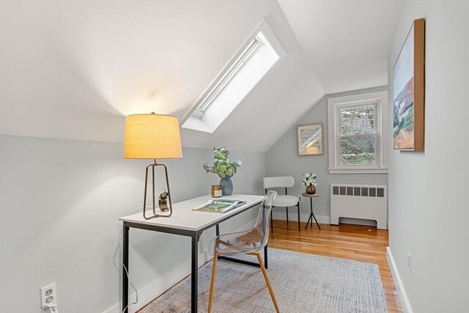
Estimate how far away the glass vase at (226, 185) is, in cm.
238.5
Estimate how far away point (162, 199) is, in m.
1.721
